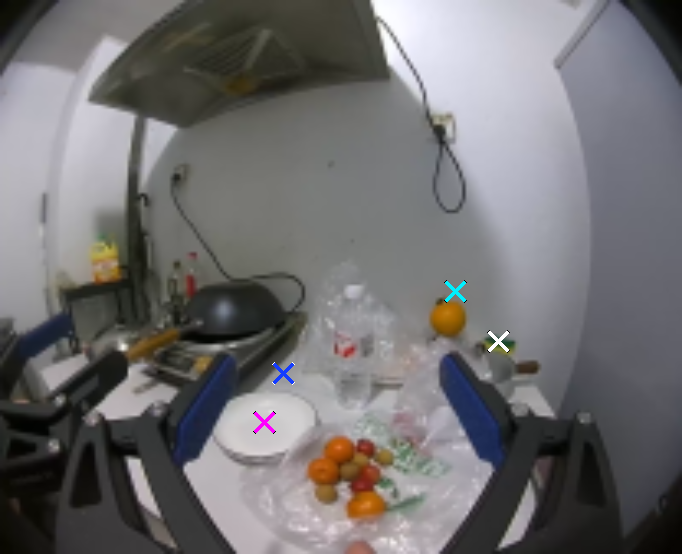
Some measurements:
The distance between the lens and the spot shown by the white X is 620 mm.
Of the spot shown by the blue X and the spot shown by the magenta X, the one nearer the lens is the spot shown by the magenta X.
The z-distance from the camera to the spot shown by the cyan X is 694 mm.
